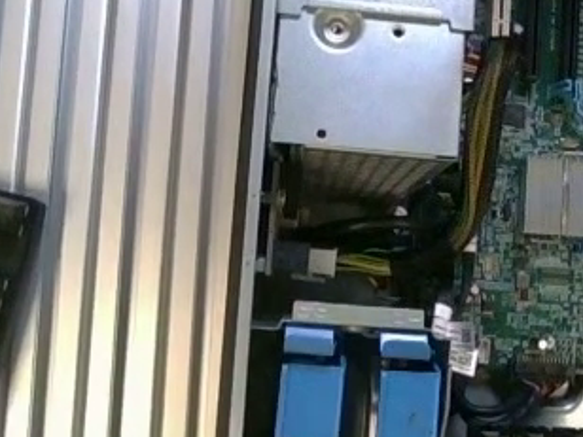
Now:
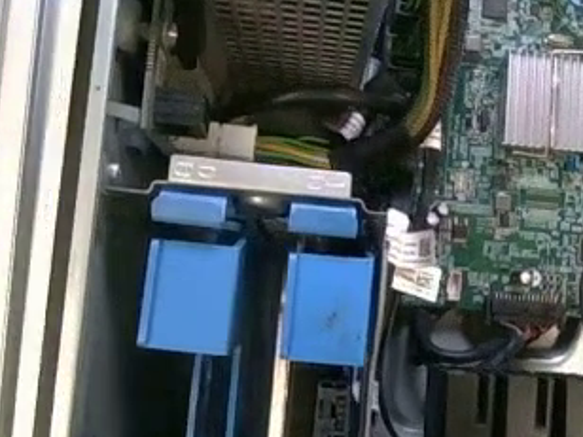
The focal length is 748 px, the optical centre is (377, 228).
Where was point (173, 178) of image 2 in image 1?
[296, 318]
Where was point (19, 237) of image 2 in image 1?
[121, 312]
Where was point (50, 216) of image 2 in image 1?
[145, 294]
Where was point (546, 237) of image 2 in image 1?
[558, 308]
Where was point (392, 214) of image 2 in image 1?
[439, 308]
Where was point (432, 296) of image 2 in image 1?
[471, 371]
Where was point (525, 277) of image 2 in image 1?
[541, 343]
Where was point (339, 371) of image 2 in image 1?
out of view
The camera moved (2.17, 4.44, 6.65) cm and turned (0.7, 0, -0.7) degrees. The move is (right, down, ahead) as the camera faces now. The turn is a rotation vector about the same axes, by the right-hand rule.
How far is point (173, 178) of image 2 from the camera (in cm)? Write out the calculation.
Match in image 1: (296, 318)
Lens distortion: small
Without the rotation = (296, 318) rotated by (-0.7, 0, 0.7) degrees = (295, 326)
Shift in y = 326 − 178 = 148 px
Pixels from centre = 326 − 228 = 98 px
Depth = (focal length × move down − pixels from centre × move ahead) ÷ shift = (748 × 4.44 − 98 × 6.65) ÷ 148 = (3321.12 − 651.7) ÷ 148 = 2669.42 ÷ 148 = 18.0 cm
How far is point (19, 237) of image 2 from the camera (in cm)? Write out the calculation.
Match in image 1: (121, 312)
Lens distortion: small
Without the rotation = (121, 312) rotated by (-0.7, 0, 0.7) degrees = (120, 318)
Shift in x = 120 − 19 = 101 px
Pixels from centre = 120 − 377 = -257 px
Depth = (focal length × move right − pixels from centre × move ahead) ÷ shift = (748 × 2.17 − (-257) × 6.65) ÷ 101 = (1623.16 − (-1709.05)) ÷ 101 = 3332.21 ÷ 101 = 33.0 cm
